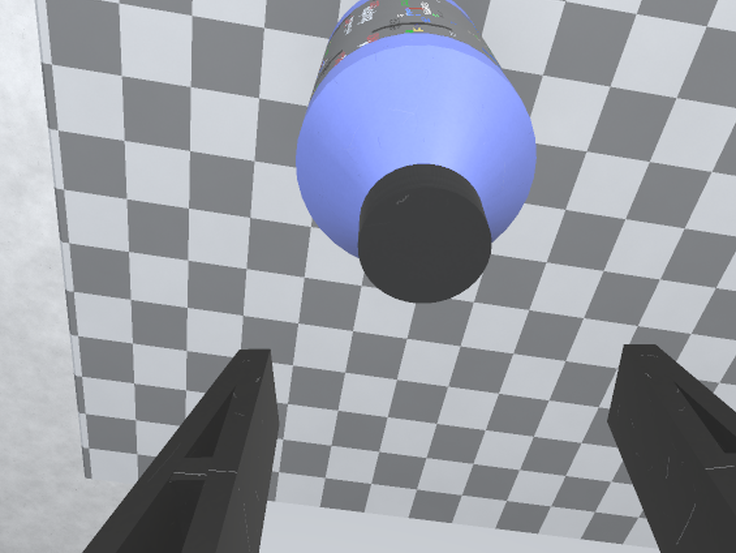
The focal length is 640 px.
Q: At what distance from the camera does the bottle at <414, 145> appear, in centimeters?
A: The bottle at <414, 145> sits about 15.1 cm away.
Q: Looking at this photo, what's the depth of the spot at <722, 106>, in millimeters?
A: Roughly 275 mm.
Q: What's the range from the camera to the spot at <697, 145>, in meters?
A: 0.284 m.
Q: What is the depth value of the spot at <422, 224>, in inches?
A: It's 5.5 in away.
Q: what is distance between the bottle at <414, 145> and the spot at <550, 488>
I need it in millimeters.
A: 323 mm
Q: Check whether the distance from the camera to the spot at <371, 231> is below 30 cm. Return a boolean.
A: True
